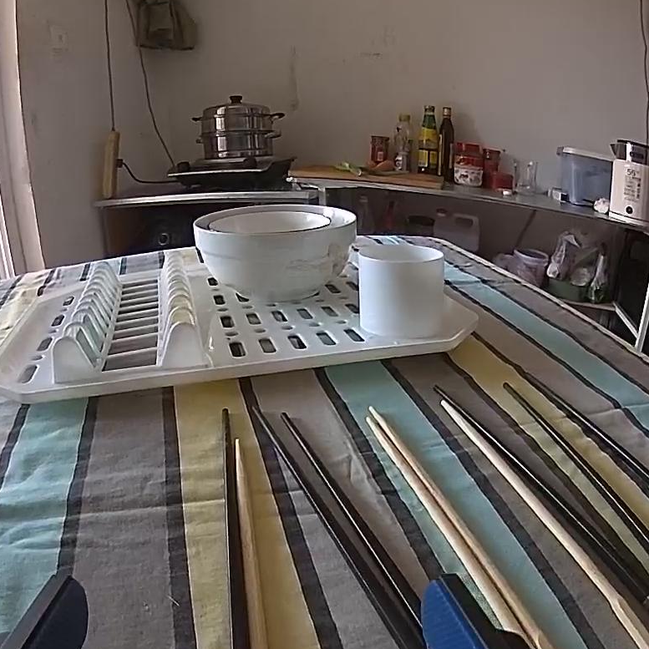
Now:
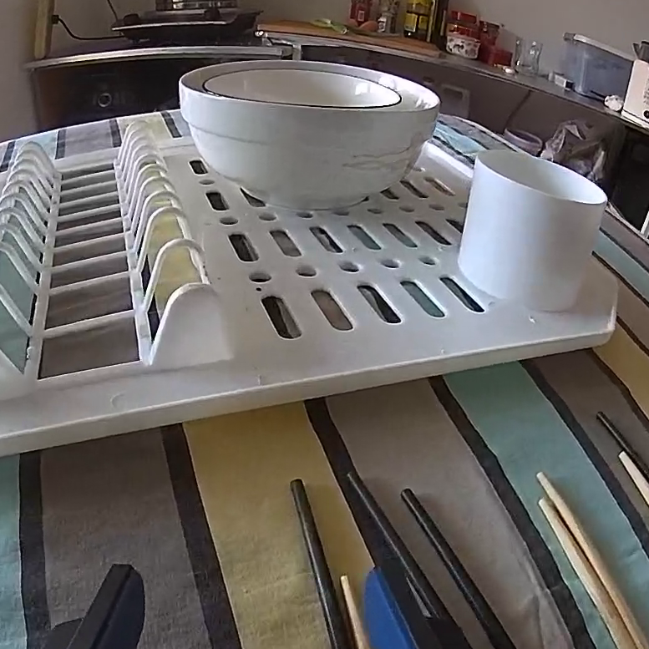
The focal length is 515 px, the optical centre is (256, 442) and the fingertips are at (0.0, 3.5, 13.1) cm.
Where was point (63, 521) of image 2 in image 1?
[106, 424]
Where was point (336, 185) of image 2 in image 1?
[287, 283]
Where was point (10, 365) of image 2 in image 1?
[89, 363]
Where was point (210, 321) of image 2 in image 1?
[191, 341]
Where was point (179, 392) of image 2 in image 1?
[173, 374]
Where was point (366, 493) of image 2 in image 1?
[261, 415]
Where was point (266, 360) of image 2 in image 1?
[222, 363]
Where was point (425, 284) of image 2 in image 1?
[332, 332]
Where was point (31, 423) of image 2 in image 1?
[95, 383]
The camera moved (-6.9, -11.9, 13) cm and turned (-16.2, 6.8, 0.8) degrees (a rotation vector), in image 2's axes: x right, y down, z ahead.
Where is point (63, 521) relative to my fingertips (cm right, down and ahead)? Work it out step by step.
Same point in image 1: (106, 424)
Lens distortion: small
Without the rotation = (106, 424) rotated by (16.2, -6.8, -0.8) degrees = (25, 271)
Shift in y = 271 - 521 = -250 px
Pixels from centre = 271 - 442 = -171 px
Depth = (focal length * move down - pixels from centre * move ahead) / shift = (515 * (-11.9) - (-171) * 13) / (-250) = (-6128.5 - (-2223)) / (-250) = -3905.5 / (-250) = 15.6 cm
Right of the camera ≈ -6.2 cm
Down from the camera ≈ 2.5 cm
From the fingertips = (right, down, depth) - fingertips = (-6.2, 2.5, 15.6) - (0.0, 3.5, 13.1) = (-6.2, -1.0, 2.5) cm
Between the fingers? no
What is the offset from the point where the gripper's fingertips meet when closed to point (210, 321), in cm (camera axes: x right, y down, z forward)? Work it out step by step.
Same point in image 1: (191, 341)
Lens distortion: small
Without the rotation = (191, 341) rotated by (16.2, -6.8, -0.8) degrees = (114, 173)
Shift in y = 173 - 321 = -148 px
Pixels from centre = 173 - 442 = -269 px
Depth = (focal length * move down - pixels from centre * move ahead) / shift = (515 * (-11.9) - (-269) * 13) / (-148) = (-6128.5 - (-3497)) / (-148) = -2631.5 / (-148) = 17.8 cm
Right of the camera = (x - centre x) * depth / focal length = (210 - 256) * 17.8 / 515 = -1.6 cm
Down from the camera = (y - centre y) * depth / focal length = (321 - 442) * 17.8 / 515 = -4.2 cm
From the fingertips = (right, down, depth) - fingertips = (-1.6, -4.2, 17.8) - (0.0, 3.5, 13.1) = (-1.6, -7.7, 4.7) cm
Between the fingers? no
